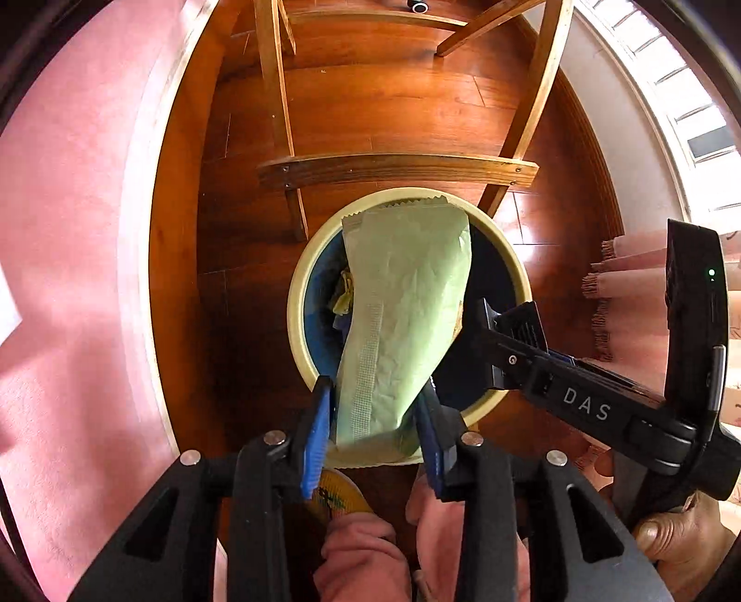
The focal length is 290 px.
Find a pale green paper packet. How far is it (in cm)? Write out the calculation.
Position in the image: (394, 274)
Endpoints: (350, 328), (453, 333)
Size in the image = √((453 - 350)² + (333 - 328)²) = 103 px
True size ≈ 3.9 cm
Distance = focal length × true size / size in the image = 290 × 3.9 / 103 = 11.0 cm
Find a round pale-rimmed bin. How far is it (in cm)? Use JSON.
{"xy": [498, 277], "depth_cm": 27.8}
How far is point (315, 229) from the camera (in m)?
0.470
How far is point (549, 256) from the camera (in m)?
0.523
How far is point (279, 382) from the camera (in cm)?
47.2
